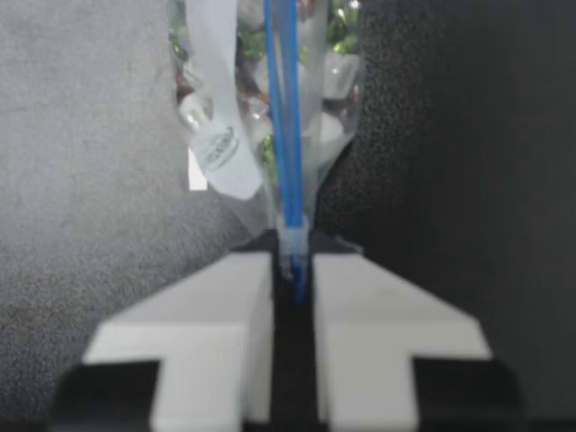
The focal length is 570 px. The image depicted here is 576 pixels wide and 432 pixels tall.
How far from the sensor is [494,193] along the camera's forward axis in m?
0.291

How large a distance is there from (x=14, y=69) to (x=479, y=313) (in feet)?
0.844

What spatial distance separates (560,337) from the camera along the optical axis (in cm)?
30.6

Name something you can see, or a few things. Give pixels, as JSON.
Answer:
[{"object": "slider", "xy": [293, 239]}]

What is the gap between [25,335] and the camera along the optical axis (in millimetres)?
282

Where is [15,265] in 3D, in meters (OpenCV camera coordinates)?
(-0.130, 0.020, 0.276)

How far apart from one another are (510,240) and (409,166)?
0.067m

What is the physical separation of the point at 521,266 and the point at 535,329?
0.117ft

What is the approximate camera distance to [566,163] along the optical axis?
0.961 feet

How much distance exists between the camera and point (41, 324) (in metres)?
0.282

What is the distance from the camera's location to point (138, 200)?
277 millimetres

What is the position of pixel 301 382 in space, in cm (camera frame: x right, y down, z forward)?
(0.8, 8.0, 28.8)

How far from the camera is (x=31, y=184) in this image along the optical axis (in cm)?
27.1

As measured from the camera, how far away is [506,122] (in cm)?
28.7

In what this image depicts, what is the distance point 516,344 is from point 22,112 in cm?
27.4
